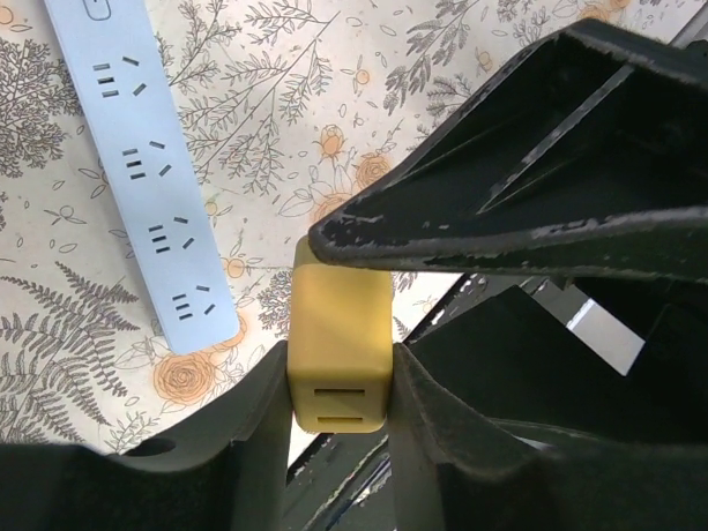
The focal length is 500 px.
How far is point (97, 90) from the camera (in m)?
0.25
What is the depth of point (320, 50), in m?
0.31
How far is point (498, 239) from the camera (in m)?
0.10
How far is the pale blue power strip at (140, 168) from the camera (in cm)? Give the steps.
Actual span ≈ 4.3 cm
Edge pixels: (109, 179), (188, 153)
Span in the image = √((188 − 109)² + (179 − 153)²) = 83 px
Depth = focal length × actual span / span in the image = 500 × 4.3 / 83 = 25.9 cm
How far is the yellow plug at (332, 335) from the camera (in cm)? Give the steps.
Actual span ≈ 2.5 cm
Edge pixels: (289, 335), (392, 335)
Span in the image = 392 − 289 = 103 px
Depth = focal length × actual span / span in the image = 500 × 2.5 / 103 = 12.1 cm
